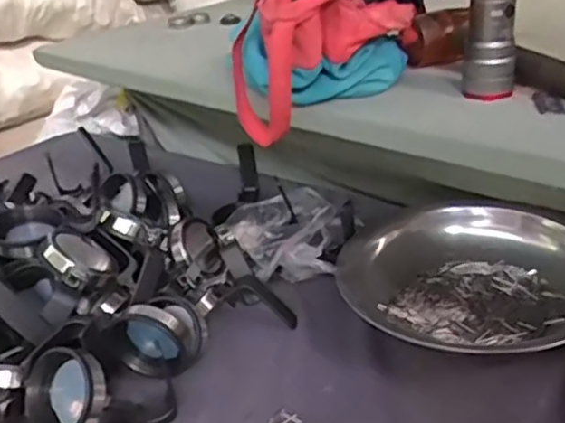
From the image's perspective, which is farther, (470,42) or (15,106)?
(15,106)

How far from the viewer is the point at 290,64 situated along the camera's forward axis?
0.591 meters

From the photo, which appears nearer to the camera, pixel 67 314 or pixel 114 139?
pixel 67 314

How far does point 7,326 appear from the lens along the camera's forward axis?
0.559m

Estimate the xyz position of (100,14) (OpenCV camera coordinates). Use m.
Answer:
(-0.689, -0.748, 2.641)

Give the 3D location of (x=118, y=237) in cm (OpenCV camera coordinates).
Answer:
(-16.3, 2.6, 67.2)

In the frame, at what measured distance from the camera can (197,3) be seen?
2779mm

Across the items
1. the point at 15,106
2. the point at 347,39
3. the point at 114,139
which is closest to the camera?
the point at 347,39

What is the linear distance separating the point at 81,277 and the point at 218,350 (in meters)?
0.139

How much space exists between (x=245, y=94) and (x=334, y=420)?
0.348m

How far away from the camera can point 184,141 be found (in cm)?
108.5

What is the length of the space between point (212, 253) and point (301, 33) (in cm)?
25.3

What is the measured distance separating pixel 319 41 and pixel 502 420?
0.360m

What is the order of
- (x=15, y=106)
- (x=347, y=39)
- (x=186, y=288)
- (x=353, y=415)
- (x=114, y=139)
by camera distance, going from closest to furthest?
(x=353, y=415) < (x=347, y=39) < (x=186, y=288) < (x=114, y=139) < (x=15, y=106)

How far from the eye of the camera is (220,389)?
1.888 feet

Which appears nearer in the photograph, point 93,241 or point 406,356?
point 406,356

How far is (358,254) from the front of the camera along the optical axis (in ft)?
2.118

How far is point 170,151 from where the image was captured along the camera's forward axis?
1.106 meters

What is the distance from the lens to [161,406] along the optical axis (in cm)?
53.1

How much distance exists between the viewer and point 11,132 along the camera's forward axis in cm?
245.8

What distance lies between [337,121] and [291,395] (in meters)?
0.261

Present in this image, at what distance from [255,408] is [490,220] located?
318 millimetres

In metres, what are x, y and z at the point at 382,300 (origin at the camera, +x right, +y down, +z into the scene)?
(0.099, 0.089, 0.648)
